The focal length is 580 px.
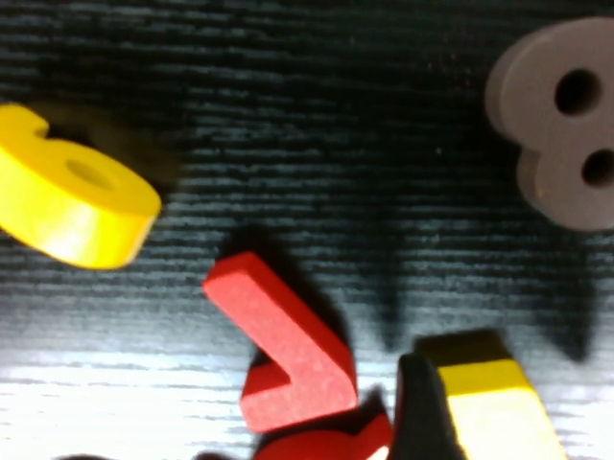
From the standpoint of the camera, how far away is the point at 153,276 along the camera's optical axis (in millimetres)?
131

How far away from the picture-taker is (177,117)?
12.0 cm

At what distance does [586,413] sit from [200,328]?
9.2 centimetres

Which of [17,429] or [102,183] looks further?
[17,429]

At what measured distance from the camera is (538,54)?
0.338 feet

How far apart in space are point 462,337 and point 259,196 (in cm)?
5.6

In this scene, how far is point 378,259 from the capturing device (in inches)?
5.01

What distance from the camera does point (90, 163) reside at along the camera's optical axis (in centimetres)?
11.5

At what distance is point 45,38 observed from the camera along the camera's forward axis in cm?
11.7

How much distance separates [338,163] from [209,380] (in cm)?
6.1

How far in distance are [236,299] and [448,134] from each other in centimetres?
5.5

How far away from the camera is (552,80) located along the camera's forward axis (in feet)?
0.342

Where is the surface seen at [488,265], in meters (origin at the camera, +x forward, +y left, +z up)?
(0.127, -0.041, -0.006)

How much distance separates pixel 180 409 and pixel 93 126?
70 millimetres

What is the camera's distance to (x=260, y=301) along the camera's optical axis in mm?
120

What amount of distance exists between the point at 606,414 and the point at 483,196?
0.062 metres

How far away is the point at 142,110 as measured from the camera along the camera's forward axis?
0.120m

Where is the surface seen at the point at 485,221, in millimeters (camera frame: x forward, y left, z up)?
(123, -40, 3)

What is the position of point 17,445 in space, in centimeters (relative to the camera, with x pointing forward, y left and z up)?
(14.7, 7.1, -5.3)
